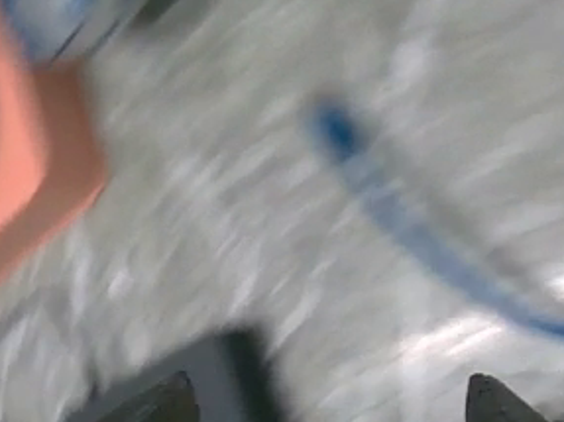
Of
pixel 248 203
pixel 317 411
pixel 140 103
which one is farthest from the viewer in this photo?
pixel 140 103

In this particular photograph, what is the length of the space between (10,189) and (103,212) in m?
0.082

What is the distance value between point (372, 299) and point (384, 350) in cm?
2.3

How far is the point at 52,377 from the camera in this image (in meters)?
0.522

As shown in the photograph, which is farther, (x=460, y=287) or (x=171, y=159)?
(x=171, y=159)

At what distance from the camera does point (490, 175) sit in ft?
0.984

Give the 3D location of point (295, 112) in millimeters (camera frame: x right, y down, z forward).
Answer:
(7, -45, 372)

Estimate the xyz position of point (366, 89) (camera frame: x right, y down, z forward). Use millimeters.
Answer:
(37, -53, 344)

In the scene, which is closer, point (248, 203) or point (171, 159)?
point (248, 203)

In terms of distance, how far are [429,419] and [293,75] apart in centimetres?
17.1

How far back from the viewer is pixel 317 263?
0.361 metres

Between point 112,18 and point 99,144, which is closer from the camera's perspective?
point 112,18

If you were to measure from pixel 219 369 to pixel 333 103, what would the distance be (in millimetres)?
136

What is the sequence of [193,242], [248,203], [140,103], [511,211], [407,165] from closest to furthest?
[511,211]
[407,165]
[248,203]
[193,242]
[140,103]

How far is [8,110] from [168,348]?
0.653 ft

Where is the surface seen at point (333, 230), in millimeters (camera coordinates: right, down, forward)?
(24, 9, 355)

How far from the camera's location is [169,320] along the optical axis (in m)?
0.436

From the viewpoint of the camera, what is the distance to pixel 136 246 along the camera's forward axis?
0.457m

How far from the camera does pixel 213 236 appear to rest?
1.350ft

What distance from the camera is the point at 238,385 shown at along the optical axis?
1.190 feet

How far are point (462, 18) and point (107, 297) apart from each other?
276 millimetres

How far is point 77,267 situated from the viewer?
0.501 metres

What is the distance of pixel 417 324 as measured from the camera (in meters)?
0.321
